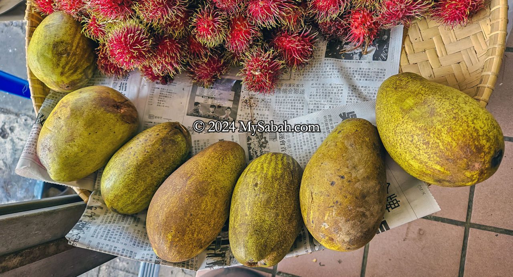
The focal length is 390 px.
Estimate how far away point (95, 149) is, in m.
0.529
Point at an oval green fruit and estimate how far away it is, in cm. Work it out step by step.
Pixel: (346, 187)
Edges: (335, 249), (357, 118)
Span in pixels = sqrt((357 - 335)^2 + (249 - 118)^2) = 133 px
Actual span ≈ 14.8 cm
Depth = focal length * actual span / span in pixels = 390 * 14.8 / 133 = 43.4 cm
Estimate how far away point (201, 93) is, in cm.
62.4
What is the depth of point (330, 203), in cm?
42.5
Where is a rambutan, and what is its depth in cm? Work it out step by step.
Pixel: (128, 44)
Edges: (121, 21), (136, 66)
Span in pixels = sqrt((136 - 121)^2 + (66 - 21)^2) = 47 px
Actual span ≈ 6.5 cm
Depth = focal length * actual span / span in pixels = 390 * 6.5 / 47 = 53.9 cm
